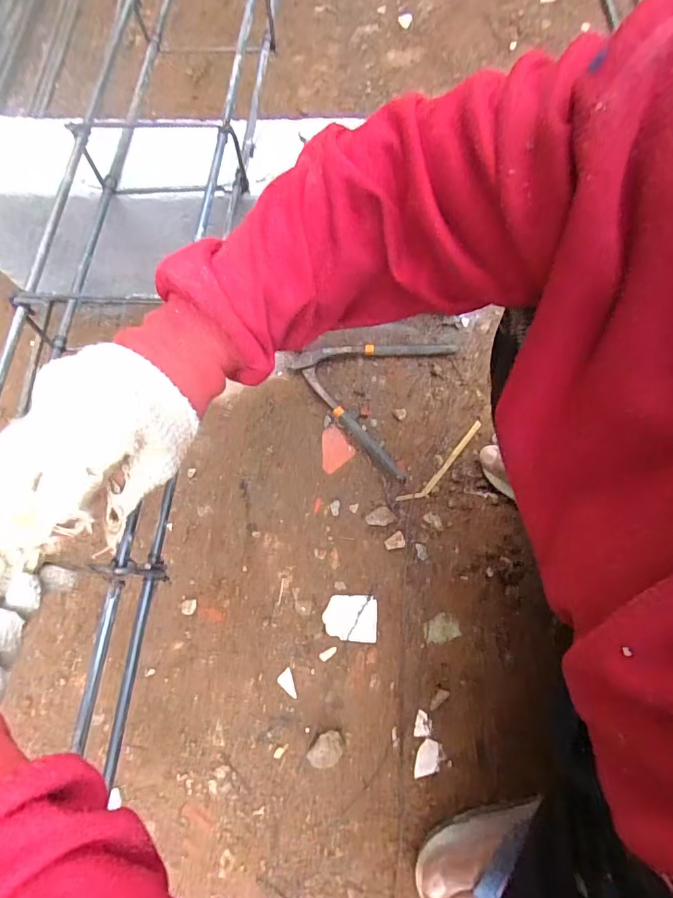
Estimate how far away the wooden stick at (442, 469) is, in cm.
60.5
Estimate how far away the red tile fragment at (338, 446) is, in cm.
62.4
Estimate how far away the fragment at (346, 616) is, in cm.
55.9
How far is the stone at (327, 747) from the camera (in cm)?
50.6
